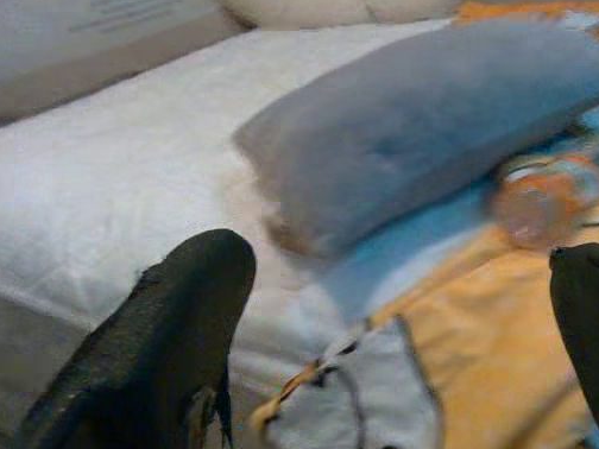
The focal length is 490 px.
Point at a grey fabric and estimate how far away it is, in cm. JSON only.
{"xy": [408, 122], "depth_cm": 43.1}
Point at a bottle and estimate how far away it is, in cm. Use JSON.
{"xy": [542, 202], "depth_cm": 36.9}
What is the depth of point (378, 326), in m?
0.412
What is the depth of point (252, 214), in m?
0.571
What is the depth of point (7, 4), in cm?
98.9
